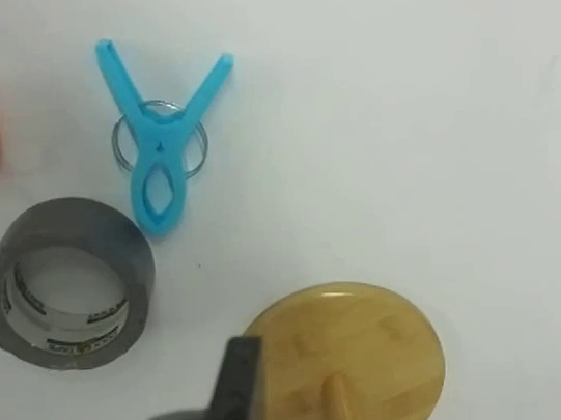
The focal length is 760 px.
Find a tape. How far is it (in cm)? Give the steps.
Location: (54, 338)
Edge pixels: (19, 357), (122, 215)
Span in pixels = √((122 - 19)² + (357 - 215)²) = 175 px
True span ≈ 11.3 cm
Distance from the camera = focal length · true span / span in pixels = 760 · 11.3 / 175 = 49.1 cm
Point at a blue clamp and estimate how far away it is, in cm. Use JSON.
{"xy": [161, 131], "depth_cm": 45.6}
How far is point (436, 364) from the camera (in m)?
0.571
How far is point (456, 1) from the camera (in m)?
0.459
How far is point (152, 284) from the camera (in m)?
0.510
